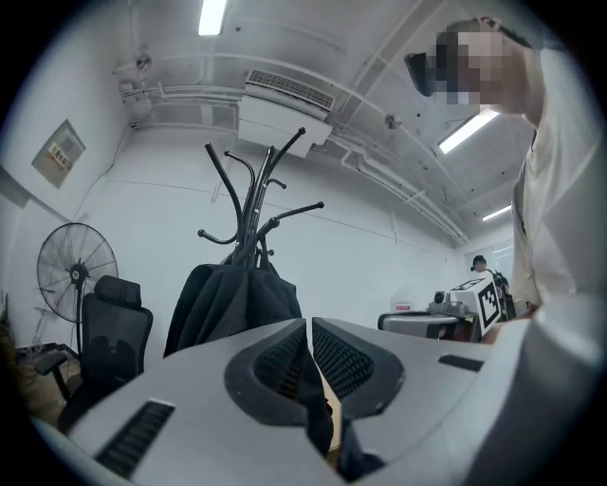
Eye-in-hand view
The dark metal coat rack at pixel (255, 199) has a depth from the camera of 0.37 m.
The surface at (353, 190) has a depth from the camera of 2.02 m.
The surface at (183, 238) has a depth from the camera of 1.06 m.
